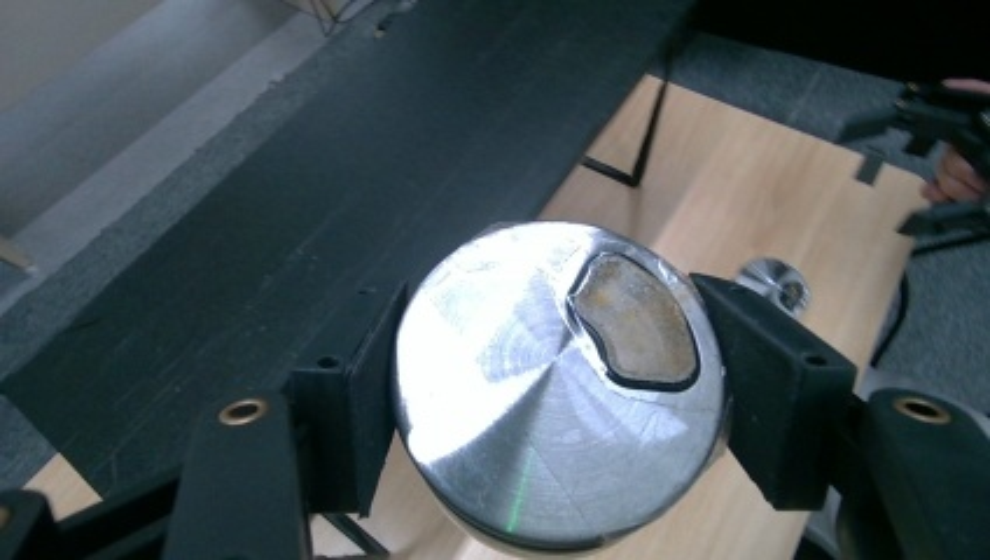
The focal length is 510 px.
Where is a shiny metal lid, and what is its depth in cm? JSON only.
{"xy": [561, 381], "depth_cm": 8.4}
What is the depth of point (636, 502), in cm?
7.9
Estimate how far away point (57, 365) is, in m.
0.32
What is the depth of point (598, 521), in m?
0.08
